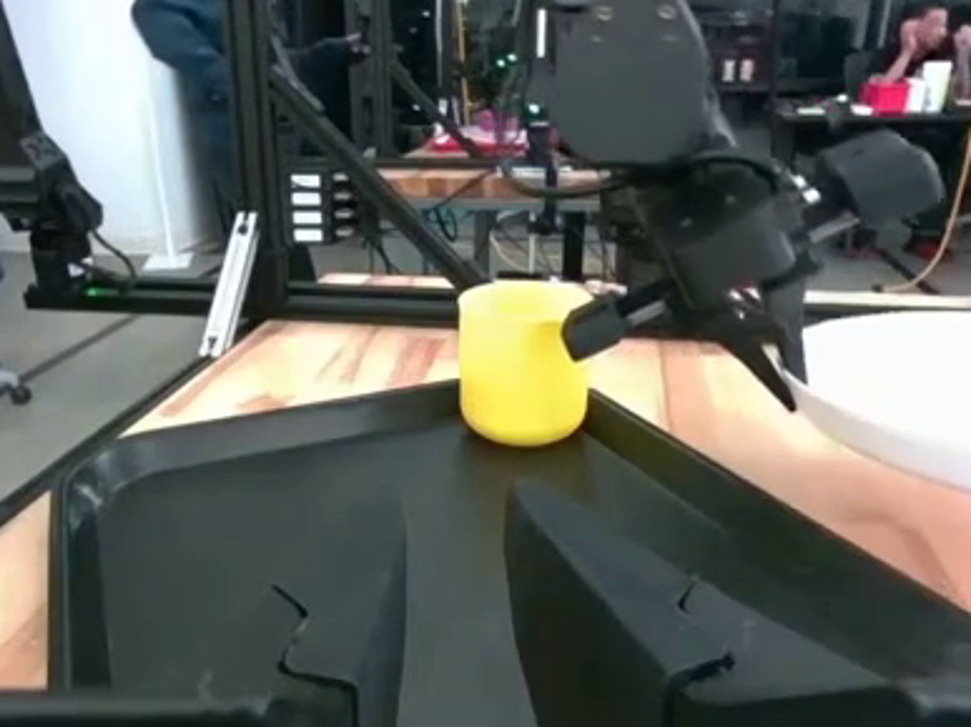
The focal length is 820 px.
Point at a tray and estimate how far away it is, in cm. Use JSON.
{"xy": [217, 502], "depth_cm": 47.3}
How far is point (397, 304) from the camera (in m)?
0.79
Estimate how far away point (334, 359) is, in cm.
69.8
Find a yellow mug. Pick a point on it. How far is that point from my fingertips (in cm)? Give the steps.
Where the fingertips would meet: pixel (477, 527), depth: about 10.9 cm
Yellow mug: pixel (525, 384), depth: about 50.9 cm
Forward = object depth - fingertip depth = 50.9 - 10.9 = 40.0 cm
Right of the fingertips: about 6.9 cm
Down from the fingertips: about -2.1 cm
Total distance = sqrt(forward^2 + right^2 + down^2) = sqrt(40.0^2 + 6.9^2 + (-2.1)^2) = 40.6 cm
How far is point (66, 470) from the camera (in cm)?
48.1
